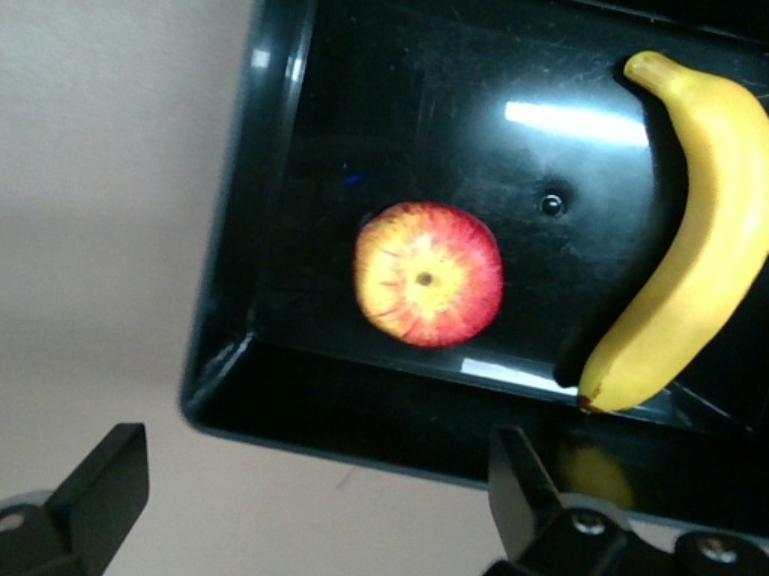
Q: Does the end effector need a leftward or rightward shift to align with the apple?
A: Right.
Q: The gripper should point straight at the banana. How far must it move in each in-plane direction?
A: 18.3 cm to the right; 4.6 cm up.
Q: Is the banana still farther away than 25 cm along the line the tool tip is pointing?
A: No.
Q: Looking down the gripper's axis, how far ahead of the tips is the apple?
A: 9.7 cm.
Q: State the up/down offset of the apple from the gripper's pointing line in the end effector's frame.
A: 3.9 cm up.
